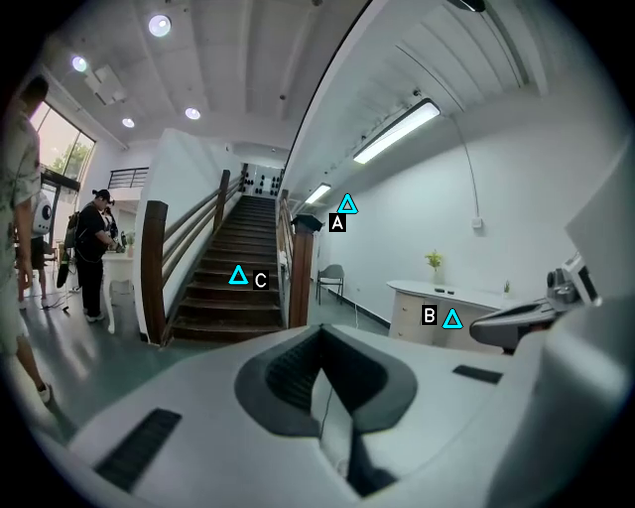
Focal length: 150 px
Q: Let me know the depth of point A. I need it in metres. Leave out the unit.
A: 3.16
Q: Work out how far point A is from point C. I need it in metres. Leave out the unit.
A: 2.56
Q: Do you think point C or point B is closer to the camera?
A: point B
